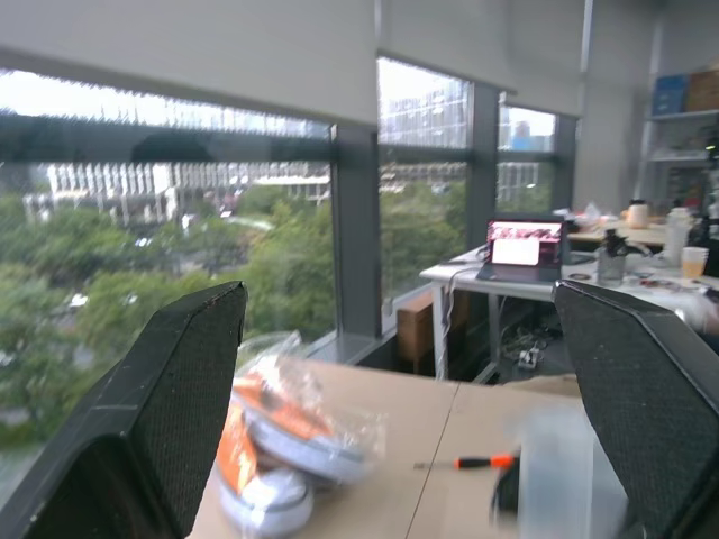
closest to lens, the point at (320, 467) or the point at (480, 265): The point at (320, 467)
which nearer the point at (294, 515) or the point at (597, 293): The point at (597, 293)
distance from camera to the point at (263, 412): 54cm
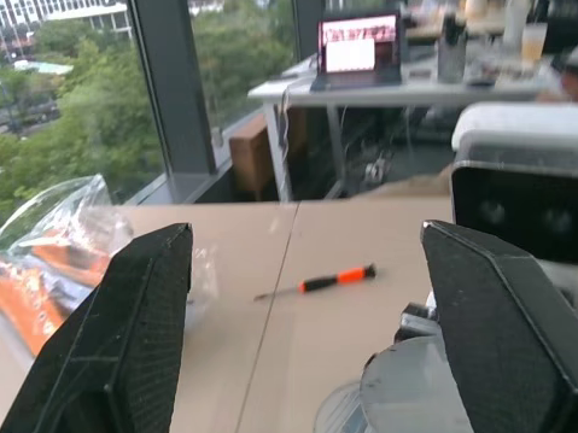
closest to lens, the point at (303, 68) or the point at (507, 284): The point at (507, 284)
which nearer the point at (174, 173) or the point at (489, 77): The point at (489, 77)
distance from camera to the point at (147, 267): 8cm
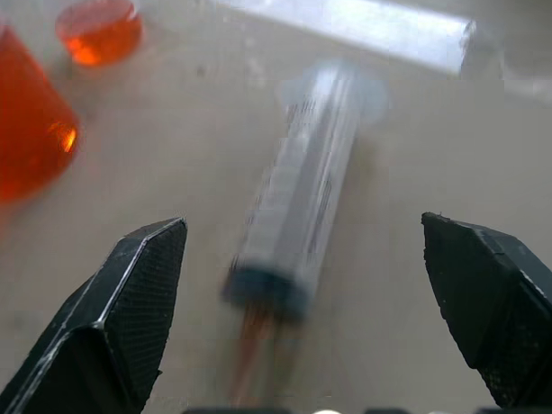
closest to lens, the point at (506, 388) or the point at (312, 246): The point at (506, 388)
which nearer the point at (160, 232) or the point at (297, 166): The point at (160, 232)
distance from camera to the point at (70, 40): 26cm
